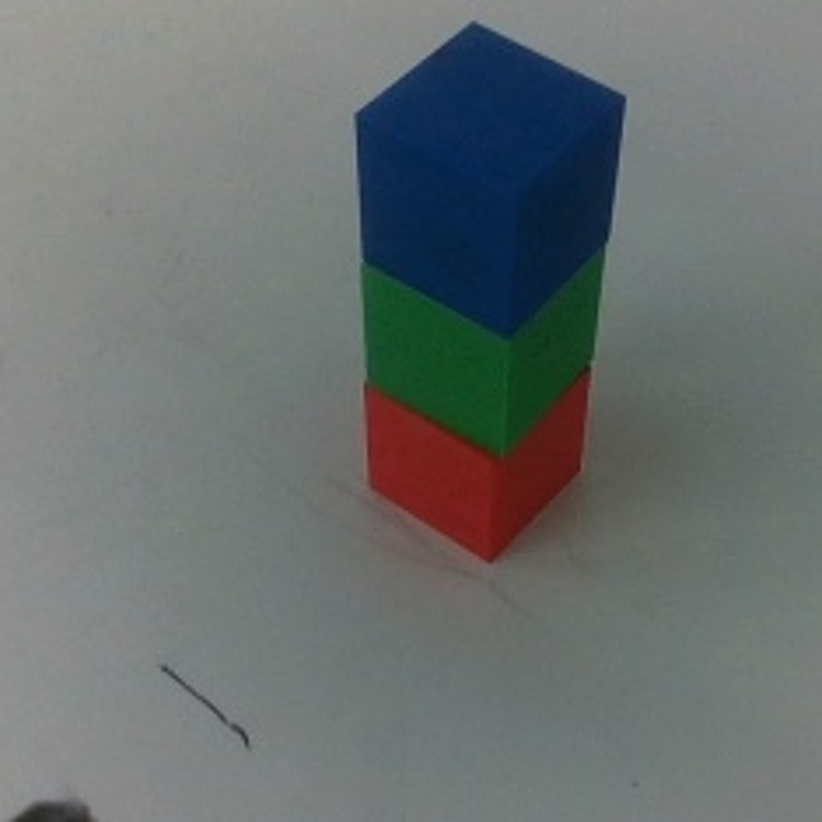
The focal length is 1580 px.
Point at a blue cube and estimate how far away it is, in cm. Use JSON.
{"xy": [494, 127], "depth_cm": 38.3}
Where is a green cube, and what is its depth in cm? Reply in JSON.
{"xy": [480, 379], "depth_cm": 43.0}
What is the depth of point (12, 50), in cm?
64.2
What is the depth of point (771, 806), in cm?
45.0
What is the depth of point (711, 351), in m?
0.563
